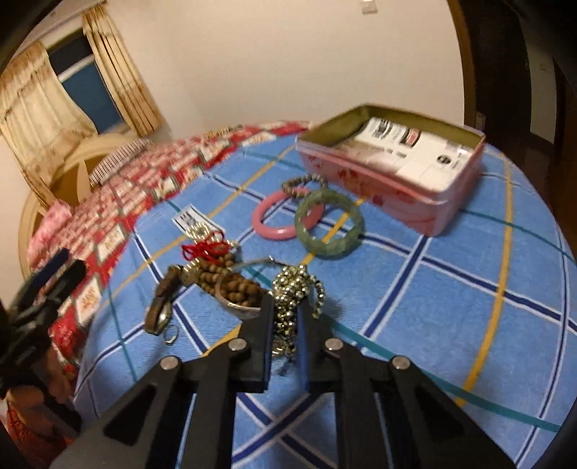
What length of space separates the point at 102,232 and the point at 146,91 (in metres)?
2.075

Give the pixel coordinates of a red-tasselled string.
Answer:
[205, 248]

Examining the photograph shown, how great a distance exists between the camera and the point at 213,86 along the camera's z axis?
5.114 ft

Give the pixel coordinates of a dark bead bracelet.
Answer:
[305, 182]

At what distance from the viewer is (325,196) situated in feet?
0.670

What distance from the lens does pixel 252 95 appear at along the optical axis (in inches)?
57.33

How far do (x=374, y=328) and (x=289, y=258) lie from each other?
9.6 centimetres

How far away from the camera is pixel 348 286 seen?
0.156m

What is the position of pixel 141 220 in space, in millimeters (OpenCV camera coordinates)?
(-229, -42, 308)

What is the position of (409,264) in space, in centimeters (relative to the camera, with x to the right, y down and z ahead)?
(9.8, 1.4, 14.8)

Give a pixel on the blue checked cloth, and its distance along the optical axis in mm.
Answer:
[450,307], 113 mm

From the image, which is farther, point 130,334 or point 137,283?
point 137,283

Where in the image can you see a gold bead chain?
(294,288)

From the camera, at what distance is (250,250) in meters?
0.215

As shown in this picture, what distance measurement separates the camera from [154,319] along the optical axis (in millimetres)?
177

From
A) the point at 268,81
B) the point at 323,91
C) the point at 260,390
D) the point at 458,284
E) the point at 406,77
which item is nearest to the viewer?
the point at 260,390

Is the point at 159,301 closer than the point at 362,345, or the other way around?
the point at 362,345

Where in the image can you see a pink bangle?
(271, 216)

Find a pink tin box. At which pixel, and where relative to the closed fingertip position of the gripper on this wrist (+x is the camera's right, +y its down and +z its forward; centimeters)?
(392, 173), offset (9.0, -9.6, 2.8)

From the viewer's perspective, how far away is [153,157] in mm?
950

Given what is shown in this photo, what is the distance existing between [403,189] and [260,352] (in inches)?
6.17

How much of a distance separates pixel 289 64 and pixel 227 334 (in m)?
1.570

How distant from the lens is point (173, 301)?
0.199 metres
